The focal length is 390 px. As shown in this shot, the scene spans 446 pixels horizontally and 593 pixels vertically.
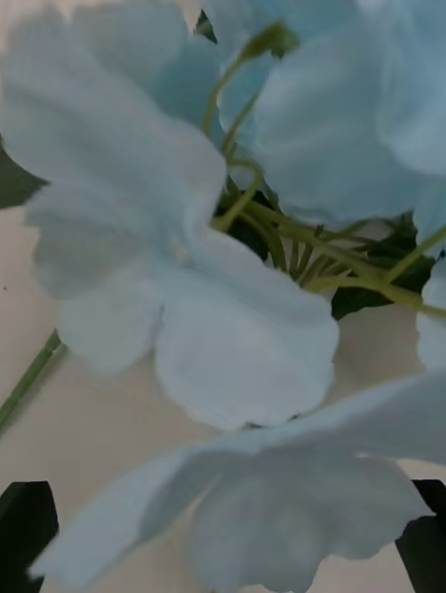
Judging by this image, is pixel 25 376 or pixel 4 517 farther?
pixel 25 376

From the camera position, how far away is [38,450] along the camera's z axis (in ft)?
0.592

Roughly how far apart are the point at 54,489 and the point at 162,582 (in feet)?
0.210

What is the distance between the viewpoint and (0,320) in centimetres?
18.9

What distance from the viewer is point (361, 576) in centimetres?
13.5

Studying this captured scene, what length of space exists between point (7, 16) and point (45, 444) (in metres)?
0.213

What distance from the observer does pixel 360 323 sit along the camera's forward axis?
138mm

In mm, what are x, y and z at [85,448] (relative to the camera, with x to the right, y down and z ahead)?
(-62, 69, 172)

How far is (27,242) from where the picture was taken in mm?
185

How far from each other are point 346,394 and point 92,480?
0.387 feet

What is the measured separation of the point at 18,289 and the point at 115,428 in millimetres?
83

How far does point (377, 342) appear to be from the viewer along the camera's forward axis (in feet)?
0.446

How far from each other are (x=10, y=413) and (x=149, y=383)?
79 mm

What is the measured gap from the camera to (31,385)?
182mm

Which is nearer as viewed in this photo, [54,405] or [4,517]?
[4,517]

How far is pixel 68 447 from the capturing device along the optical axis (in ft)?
0.575

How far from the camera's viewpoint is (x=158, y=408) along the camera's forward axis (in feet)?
0.530

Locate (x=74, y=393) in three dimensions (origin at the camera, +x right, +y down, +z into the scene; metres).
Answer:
(-0.068, 0.045, 0.175)

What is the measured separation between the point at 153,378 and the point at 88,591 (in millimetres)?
105

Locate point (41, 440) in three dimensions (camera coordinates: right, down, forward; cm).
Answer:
(-8.6, 6.8, 18.0)
